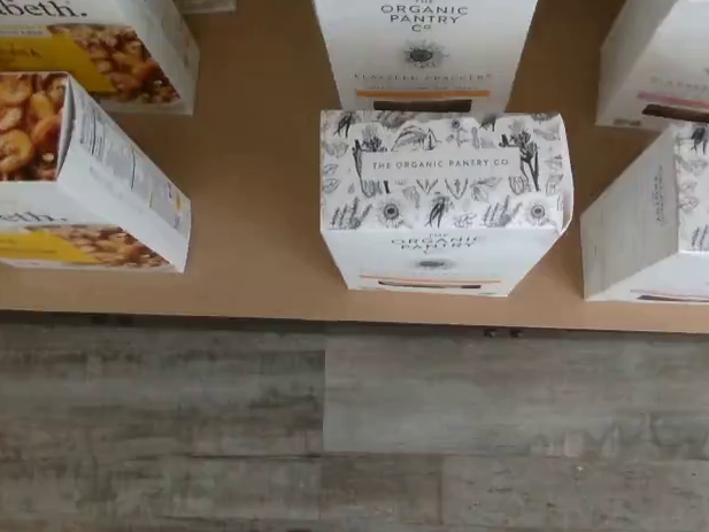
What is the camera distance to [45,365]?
1.958 ft

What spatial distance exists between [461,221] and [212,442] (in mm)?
334

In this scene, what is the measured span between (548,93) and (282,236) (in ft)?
0.78

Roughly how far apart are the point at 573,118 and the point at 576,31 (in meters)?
0.07

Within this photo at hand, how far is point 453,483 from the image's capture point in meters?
0.55

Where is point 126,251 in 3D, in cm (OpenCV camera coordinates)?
(-14.8, -1.0, 45.7)

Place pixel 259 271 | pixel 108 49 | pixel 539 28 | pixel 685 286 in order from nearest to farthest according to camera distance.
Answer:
pixel 685 286 → pixel 108 49 → pixel 259 271 → pixel 539 28

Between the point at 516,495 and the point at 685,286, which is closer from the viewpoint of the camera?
the point at 685,286

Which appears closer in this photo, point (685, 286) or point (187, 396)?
point (685, 286)

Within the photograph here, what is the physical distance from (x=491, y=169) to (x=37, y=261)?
337 mm

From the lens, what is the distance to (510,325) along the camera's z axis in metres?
0.51

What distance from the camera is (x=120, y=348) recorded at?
59.5 cm

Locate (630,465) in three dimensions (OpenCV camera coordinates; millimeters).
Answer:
(217, 157, 544)

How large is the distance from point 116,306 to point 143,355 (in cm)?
7.9

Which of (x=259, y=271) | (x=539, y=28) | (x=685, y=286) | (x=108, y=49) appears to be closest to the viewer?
(x=685, y=286)

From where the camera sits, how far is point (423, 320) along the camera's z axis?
51.4 cm

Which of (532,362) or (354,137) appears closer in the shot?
(354,137)

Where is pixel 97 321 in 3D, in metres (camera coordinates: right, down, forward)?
(-0.221, 0.047, 0.600)

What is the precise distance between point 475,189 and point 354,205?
59 millimetres

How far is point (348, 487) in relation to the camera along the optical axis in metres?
0.56

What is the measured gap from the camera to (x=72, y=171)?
0.35m

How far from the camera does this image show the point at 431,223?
0.34m

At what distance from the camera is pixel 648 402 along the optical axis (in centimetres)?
55.4
